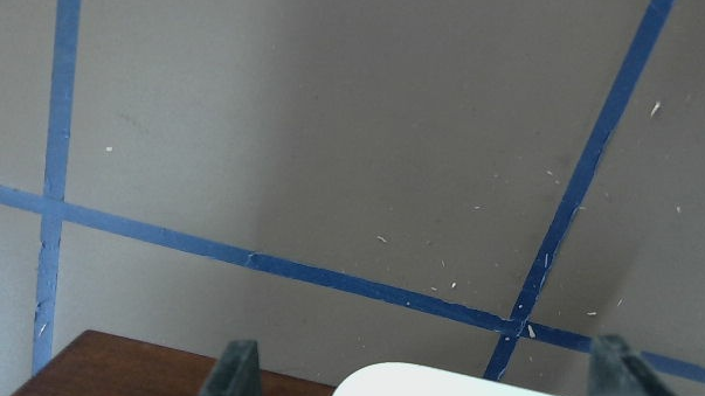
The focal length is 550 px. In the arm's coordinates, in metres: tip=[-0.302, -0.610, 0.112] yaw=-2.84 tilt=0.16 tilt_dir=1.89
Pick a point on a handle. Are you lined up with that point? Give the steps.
Handle: pixel (388, 388)
Where the gripper would land: (422, 343)
Gap right in the image ~ -0.010 m
Gap up in the image ~ -0.005 m
Image right, in the arm's axes = (cos(yaw), sin(yaw)) = (cos(-2.84), sin(-2.84)) = (-0.955, -0.297)
Image up, in the arm's axes = (-sin(yaw), cos(yaw)) = (0.297, -0.955)
Move = gap right * image right + gap up * image up = -0.010 * (-0.955, -0.297) + (-0.005) * (0.297, -0.955) = (0.008, 0.008) m
Goal = tip + move = (-0.302, -0.610) + (0.008, 0.008) = (-0.294, -0.602) m
Distance to move = sqrt(0.008**2 + 0.008**2) = 0.011 m
Lined up (within 0.02 m)? 0.011 < 0.02, so yes
